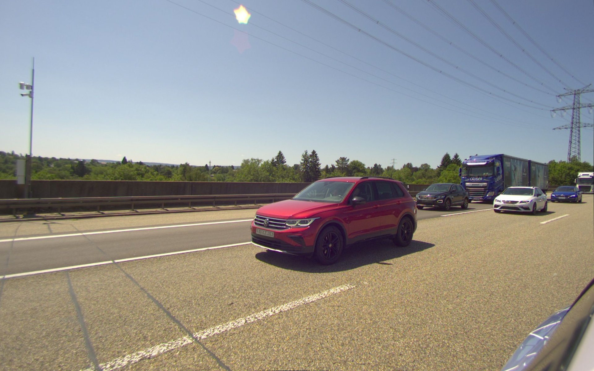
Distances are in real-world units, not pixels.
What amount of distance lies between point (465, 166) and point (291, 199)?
23.3m

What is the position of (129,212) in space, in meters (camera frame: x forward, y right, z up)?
(13.30, -7.10, -1.29)

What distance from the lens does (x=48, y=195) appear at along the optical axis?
1274cm

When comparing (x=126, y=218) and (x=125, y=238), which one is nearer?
(x=125, y=238)

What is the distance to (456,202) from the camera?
17613mm

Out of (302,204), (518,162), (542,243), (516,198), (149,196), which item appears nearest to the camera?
(302,204)

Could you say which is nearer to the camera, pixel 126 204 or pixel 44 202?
pixel 44 202

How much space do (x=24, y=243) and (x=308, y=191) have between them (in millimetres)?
6904

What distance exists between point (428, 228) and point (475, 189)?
17714 millimetres

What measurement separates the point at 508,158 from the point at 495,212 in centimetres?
1211

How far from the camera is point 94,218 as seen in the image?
12144 mm

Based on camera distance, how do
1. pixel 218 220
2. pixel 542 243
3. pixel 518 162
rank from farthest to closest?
pixel 518 162 > pixel 218 220 > pixel 542 243

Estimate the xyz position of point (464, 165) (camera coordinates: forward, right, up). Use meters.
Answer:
(25.32, 14.15, 1.31)

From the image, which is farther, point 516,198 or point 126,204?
point 516,198

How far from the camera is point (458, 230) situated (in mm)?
9726

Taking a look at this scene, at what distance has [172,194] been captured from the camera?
15999 mm

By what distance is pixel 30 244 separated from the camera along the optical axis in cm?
707

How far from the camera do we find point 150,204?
15307 mm

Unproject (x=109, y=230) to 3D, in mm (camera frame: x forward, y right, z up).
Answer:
(9145, -5470, -1387)

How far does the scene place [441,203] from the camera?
16990mm

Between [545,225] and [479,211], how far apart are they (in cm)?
510

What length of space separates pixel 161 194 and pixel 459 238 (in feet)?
44.0

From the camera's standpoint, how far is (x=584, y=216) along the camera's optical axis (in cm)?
1405
